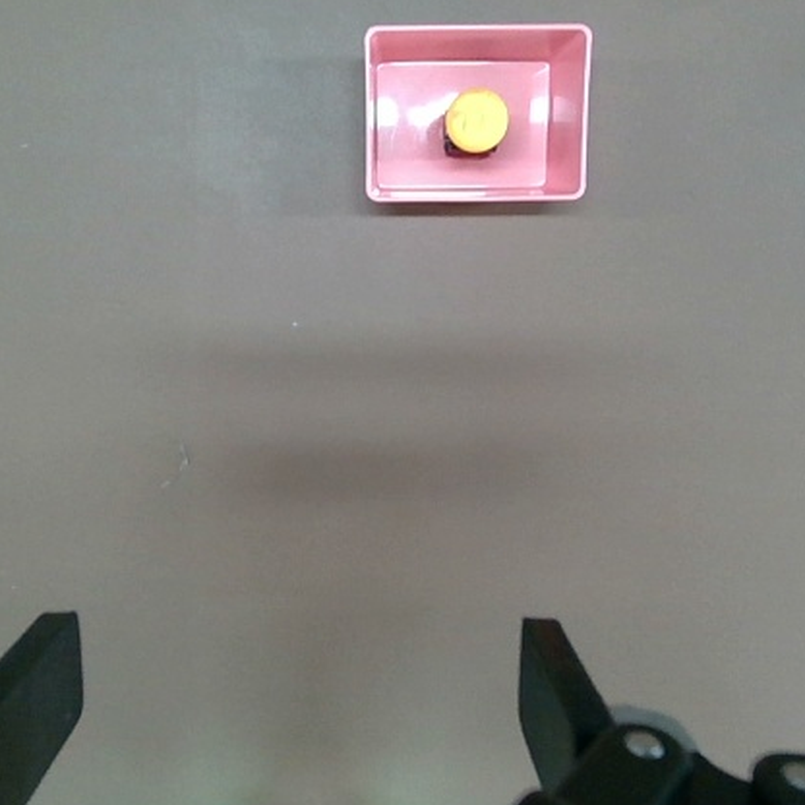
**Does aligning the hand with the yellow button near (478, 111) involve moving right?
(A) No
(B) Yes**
B

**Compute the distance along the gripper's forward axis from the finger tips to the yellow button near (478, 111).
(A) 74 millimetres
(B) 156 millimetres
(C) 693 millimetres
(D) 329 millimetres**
D

